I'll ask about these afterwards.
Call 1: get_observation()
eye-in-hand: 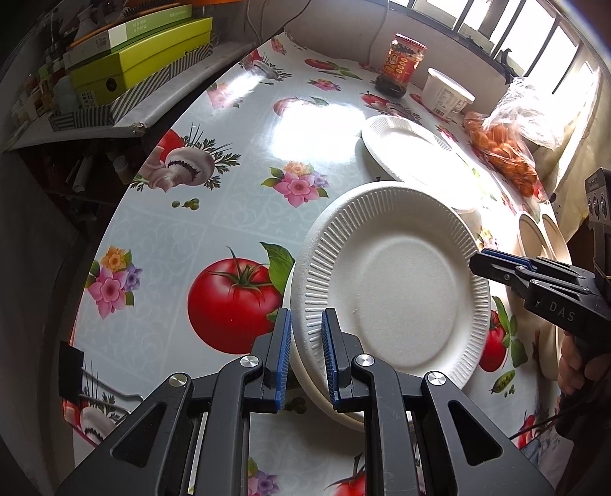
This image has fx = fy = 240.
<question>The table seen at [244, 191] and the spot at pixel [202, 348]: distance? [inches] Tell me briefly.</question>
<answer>Around 5.2 in, point to point.</answer>
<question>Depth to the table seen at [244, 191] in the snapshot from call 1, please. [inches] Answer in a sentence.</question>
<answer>It's about 7.6 in away.</answer>
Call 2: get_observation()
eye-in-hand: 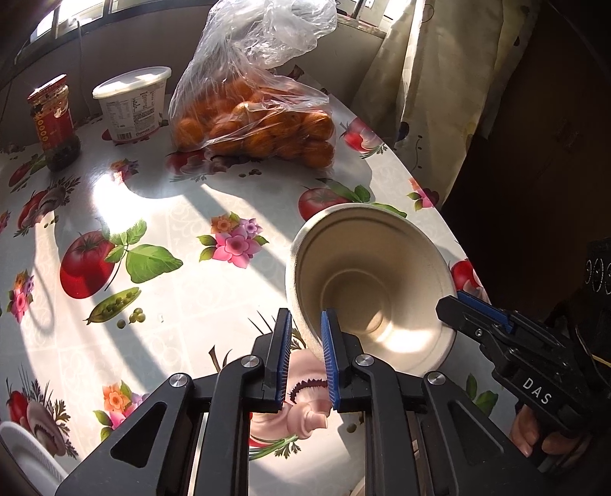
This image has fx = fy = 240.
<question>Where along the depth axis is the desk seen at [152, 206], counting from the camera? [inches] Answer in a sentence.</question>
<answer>I'd estimate 7.4 in.</answer>
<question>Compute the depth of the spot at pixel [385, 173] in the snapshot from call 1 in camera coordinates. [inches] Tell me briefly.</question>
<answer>Estimated at 9.4 in.</answer>
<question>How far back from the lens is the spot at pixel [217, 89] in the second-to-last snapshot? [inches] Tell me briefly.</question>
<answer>9.3 in, roughly.</answer>
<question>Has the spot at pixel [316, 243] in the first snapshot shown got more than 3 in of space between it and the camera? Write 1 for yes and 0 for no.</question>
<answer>1</answer>
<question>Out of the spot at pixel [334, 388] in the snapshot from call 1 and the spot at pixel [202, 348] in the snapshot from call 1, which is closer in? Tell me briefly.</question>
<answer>The spot at pixel [334, 388] in the snapshot from call 1.</answer>
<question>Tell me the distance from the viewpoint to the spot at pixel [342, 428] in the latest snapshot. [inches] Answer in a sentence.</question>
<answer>The camera is 5.2 in from the spot at pixel [342, 428] in the latest snapshot.</answer>
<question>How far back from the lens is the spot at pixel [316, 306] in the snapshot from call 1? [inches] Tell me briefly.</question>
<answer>Roughly 5.1 in.</answer>
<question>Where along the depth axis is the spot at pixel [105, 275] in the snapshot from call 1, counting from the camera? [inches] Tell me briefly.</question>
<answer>Depth: 5.4 in.</answer>
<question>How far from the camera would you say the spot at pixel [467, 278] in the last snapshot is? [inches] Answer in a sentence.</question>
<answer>It's about 9.0 in away.</answer>
